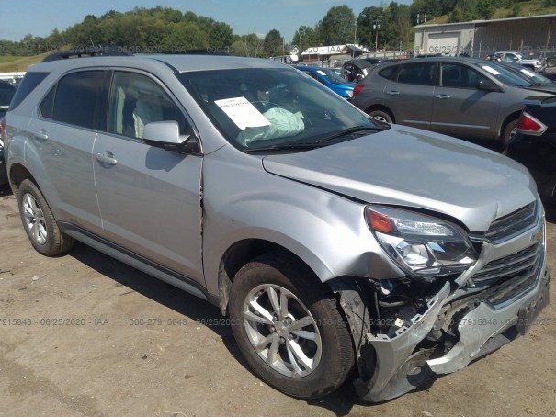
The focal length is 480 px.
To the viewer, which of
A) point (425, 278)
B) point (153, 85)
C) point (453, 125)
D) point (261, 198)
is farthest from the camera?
point (453, 125)

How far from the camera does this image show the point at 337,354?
2.34 m

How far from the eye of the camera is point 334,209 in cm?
229

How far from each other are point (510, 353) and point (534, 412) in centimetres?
55

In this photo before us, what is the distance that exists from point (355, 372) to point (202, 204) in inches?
50.0

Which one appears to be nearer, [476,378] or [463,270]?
[463,270]

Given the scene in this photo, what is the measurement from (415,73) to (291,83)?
5.90 meters

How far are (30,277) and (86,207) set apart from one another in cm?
119

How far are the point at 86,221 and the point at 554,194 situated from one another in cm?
460

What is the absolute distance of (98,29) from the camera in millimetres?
32686

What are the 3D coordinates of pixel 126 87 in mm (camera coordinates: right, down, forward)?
(-1109, -884, 3487)

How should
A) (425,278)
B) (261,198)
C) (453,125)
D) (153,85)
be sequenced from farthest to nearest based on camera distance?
(453,125), (153,85), (261,198), (425,278)

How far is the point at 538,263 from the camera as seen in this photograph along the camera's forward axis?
270 cm

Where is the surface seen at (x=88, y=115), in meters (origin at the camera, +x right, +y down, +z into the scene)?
(-1.49, -0.74, 3.76)

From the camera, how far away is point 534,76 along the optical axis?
30.8 feet

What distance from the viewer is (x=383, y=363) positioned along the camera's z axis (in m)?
2.15

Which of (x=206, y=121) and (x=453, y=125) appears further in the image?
(x=453, y=125)

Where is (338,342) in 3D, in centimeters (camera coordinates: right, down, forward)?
(30, 65, 232)

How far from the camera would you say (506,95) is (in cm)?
769

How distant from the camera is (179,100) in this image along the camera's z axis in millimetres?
3035

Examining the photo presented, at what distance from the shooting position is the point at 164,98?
3177 mm

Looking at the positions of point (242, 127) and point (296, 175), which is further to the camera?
point (242, 127)

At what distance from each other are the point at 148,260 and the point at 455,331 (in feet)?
6.96
